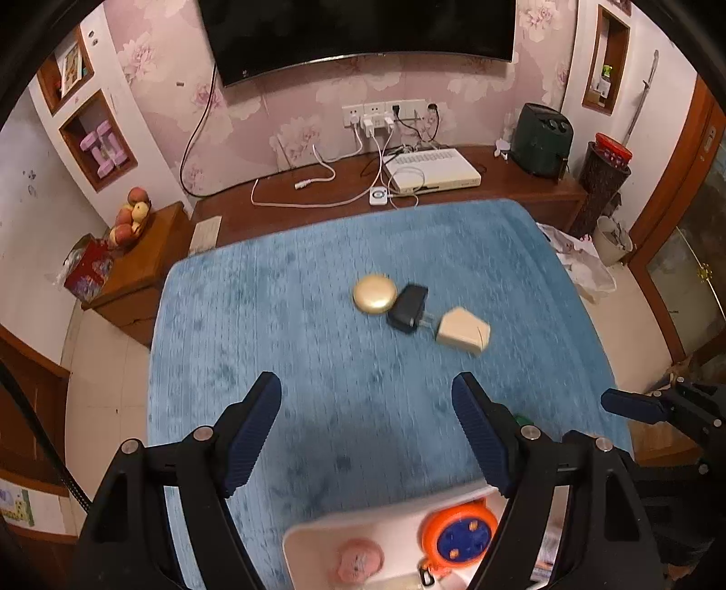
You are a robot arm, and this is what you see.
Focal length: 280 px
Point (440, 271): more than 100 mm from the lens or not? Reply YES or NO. YES
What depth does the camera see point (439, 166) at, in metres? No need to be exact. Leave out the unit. 0.90
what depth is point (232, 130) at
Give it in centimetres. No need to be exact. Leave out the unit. 83
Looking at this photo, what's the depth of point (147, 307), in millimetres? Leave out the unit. 810
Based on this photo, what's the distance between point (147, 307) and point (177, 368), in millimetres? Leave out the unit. 728
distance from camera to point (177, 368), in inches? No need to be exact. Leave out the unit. 13
